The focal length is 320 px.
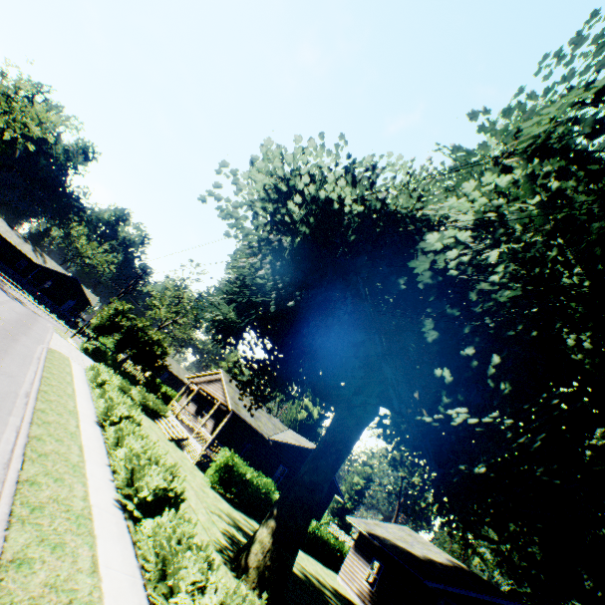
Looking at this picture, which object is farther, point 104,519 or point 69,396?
point 69,396

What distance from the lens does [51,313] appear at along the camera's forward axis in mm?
47366

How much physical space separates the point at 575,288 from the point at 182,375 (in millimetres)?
75274

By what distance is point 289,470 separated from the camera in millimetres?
28086

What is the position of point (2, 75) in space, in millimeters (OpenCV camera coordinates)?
(-36665, -27807, 38500)

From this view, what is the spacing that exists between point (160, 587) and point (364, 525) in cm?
2112

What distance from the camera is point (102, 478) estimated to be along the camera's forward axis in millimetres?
10063

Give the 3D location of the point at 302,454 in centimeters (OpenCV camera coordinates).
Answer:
(1, 1374, 2890)

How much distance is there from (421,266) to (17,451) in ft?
39.2

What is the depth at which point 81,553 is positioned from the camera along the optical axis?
20.9ft

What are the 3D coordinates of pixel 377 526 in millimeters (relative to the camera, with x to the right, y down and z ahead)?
(5709, 17080, 24499)

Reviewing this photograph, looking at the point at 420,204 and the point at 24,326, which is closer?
the point at 420,204

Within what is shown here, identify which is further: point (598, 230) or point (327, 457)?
point (327, 457)

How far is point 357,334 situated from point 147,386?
125ft

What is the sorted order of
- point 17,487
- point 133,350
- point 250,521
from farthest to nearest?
point 133,350, point 250,521, point 17,487

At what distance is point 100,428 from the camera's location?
14598mm

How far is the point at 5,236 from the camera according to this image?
5472 centimetres

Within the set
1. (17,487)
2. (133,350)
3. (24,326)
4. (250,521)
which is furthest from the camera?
(133,350)

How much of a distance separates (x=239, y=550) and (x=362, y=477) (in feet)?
191

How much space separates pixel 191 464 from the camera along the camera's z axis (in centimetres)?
2245

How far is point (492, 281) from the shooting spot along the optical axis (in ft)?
24.0

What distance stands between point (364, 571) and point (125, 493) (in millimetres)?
19674

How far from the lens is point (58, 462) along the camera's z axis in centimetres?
896
